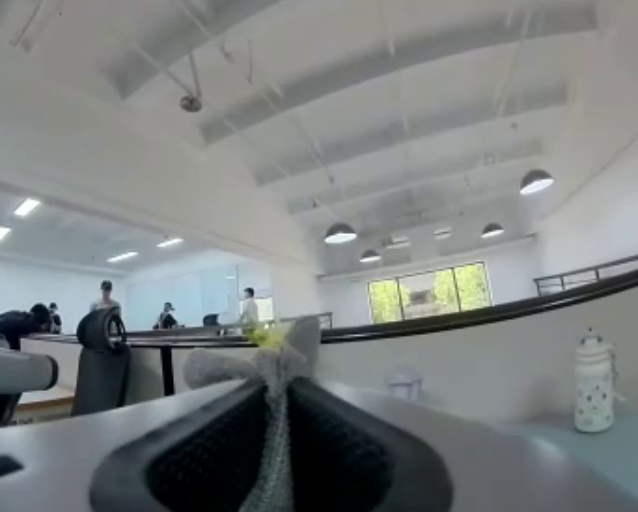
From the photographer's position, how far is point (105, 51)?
178.2 centimetres

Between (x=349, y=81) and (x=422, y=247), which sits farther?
(x=422, y=247)

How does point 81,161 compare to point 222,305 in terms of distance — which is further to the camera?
point 222,305

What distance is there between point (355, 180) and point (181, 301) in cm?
429.8

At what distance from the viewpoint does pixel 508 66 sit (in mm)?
2969

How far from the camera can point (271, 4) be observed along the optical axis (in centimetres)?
175.5

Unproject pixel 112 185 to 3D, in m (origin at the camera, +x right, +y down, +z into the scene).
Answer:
(-2.069, -0.689, 2.333)

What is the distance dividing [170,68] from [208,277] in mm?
3999

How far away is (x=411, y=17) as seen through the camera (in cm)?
230.0

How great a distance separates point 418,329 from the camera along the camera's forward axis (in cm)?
65.9

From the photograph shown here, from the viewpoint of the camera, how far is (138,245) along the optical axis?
538.3cm

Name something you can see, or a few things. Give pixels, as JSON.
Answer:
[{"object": "cloth", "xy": [262, 496]}]

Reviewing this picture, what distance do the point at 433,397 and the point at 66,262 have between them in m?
6.746

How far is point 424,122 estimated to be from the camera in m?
4.070

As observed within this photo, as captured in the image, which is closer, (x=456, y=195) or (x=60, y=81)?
(x=60, y=81)

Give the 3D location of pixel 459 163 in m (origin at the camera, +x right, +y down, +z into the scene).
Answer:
(2.686, -1.693, 4.934)

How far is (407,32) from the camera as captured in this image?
8.221ft

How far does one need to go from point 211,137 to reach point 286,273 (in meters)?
3.086
